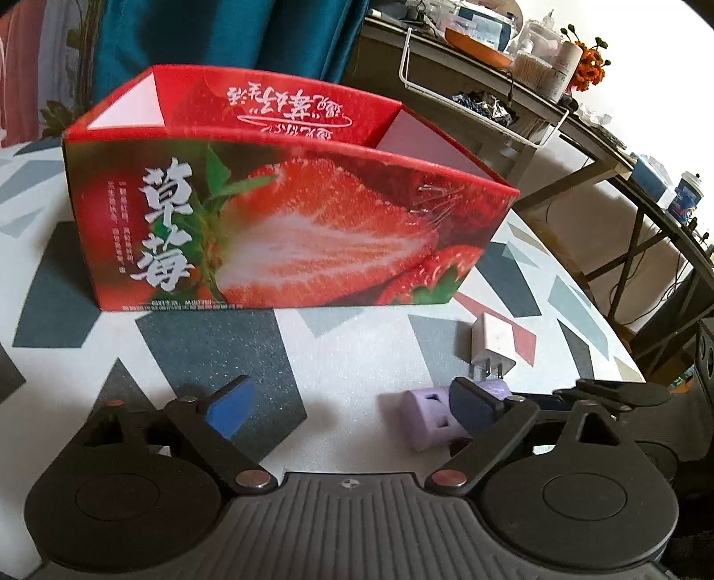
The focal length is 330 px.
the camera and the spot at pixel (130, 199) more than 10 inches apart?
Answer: No
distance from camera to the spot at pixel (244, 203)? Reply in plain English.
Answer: Somewhere near 6.6 inches.
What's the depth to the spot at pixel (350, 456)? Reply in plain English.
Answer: Its depth is about 7.2 inches.
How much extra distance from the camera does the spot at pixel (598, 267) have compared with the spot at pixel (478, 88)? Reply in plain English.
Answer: Close to 22.9 inches.
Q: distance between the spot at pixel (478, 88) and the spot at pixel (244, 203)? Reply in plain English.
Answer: That's roughly 27.7 inches.
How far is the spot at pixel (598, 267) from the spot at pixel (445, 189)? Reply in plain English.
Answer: 56.5 inches or so.
